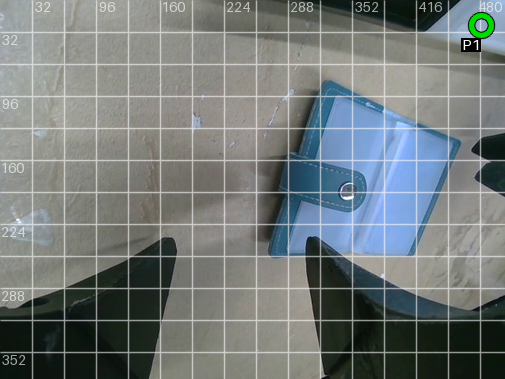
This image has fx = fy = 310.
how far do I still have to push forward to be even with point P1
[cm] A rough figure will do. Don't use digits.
nine centimetres
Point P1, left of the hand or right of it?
right
